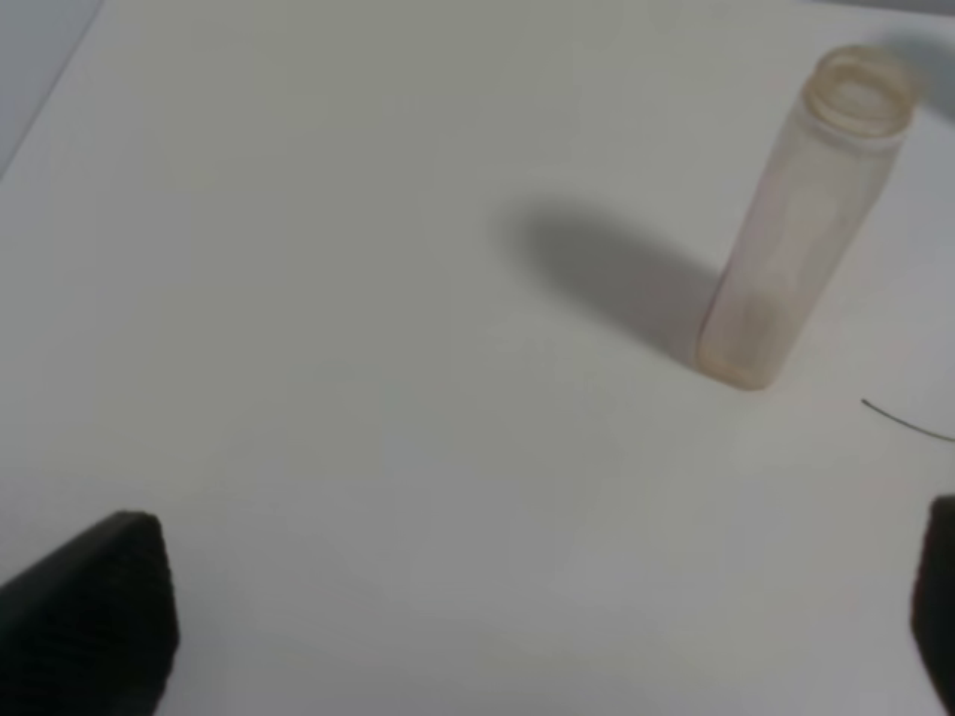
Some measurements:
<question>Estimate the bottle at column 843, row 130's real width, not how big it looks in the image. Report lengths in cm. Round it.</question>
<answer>The bottle at column 843, row 130 is approximately 4 centimetres in width.</answer>
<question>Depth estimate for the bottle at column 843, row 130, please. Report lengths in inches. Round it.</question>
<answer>Measured from the camera, the bottle at column 843, row 130 is 12 inches away.</answer>
